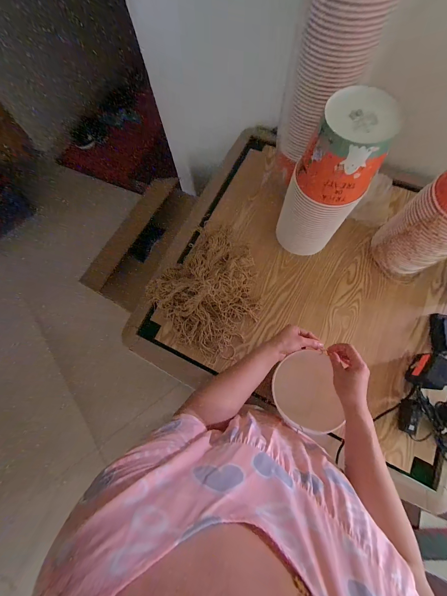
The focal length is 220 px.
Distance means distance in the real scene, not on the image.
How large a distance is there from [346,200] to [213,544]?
55.8cm

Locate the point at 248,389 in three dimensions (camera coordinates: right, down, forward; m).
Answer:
(0.049, 0.180, 0.442)

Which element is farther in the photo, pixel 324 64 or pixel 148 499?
pixel 324 64

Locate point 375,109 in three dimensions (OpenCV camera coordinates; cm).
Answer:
(26.4, -32.8, 39.0)

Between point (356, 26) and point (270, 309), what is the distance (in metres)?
0.59

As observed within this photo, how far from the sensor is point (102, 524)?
0.568 ft

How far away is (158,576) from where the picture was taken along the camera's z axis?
0.16 m

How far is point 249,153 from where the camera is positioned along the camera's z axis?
82.2 cm

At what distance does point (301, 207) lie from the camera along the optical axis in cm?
62.4

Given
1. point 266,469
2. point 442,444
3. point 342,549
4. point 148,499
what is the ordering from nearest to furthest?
point 148,499 → point 342,549 → point 266,469 → point 442,444

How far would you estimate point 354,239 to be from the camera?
0.69m

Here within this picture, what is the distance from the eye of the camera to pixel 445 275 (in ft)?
2.10

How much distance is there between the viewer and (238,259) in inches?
26.33

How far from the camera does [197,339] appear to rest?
2.030ft

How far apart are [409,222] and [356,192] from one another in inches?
7.79

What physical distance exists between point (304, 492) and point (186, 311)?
44.3 centimetres

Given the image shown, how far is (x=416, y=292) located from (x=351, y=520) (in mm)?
622

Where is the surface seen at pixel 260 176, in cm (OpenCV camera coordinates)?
(13.1, -42.7, 78.6)

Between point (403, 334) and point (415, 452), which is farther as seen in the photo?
point (403, 334)

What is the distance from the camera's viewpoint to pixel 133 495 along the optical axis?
19.9cm

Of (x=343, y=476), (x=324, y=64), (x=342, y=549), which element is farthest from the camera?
(x=324, y=64)

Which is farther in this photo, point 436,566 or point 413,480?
point 436,566

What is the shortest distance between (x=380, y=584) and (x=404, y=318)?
1.937 feet
